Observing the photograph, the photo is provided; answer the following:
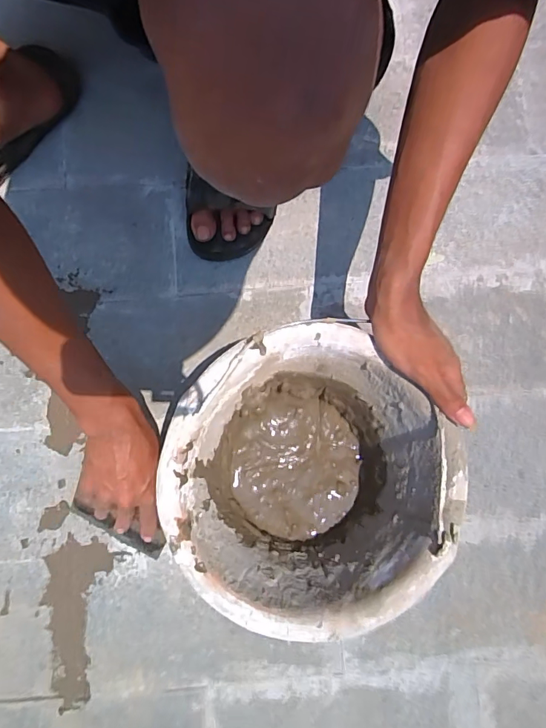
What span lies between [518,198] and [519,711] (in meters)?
0.615

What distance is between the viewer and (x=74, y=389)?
0.382m

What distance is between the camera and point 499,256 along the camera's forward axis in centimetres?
56.6

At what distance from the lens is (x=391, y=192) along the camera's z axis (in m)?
0.384

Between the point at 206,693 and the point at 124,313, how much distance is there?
45.3 centimetres

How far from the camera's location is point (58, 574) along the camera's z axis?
52.0 cm

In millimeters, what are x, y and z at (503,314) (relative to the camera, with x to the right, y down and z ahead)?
(286, -62, 556)

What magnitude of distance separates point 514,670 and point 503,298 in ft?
1.430

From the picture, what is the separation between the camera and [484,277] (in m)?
0.563

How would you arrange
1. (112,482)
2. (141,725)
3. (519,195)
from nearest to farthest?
(112,482) < (141,725) < (519,195)

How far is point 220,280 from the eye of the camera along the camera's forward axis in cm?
55.5

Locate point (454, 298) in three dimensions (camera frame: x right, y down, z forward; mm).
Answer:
(228, -82, 562)

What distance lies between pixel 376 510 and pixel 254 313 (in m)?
0.268

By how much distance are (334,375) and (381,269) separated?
11.7 centimetres

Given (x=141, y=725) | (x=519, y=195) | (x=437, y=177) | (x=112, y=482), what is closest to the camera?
(x=437, y=177)

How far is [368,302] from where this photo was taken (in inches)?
16.08

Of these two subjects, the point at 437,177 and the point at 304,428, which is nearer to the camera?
the point at 437,177

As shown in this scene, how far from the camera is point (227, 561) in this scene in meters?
0.395

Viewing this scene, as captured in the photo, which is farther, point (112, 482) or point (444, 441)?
point (112, 482)

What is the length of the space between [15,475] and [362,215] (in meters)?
0.533

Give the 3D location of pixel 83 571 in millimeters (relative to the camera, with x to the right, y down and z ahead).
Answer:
(-221, 241, 520)

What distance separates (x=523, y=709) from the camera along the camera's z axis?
509 mm
